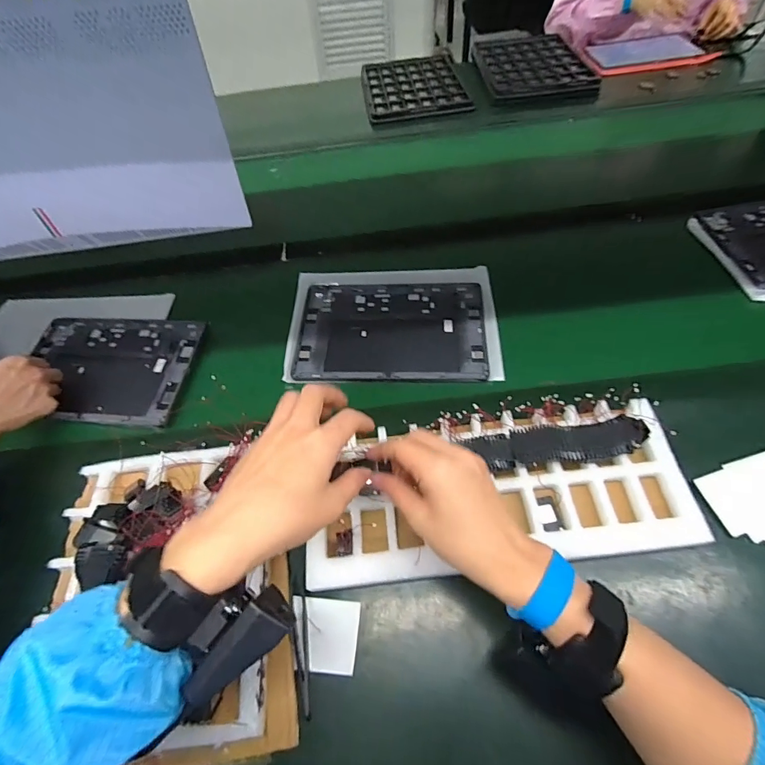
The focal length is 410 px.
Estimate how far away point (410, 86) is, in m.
0.983
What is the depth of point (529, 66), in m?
0.964
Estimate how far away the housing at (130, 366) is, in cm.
57.4
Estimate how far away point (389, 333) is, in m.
0.571
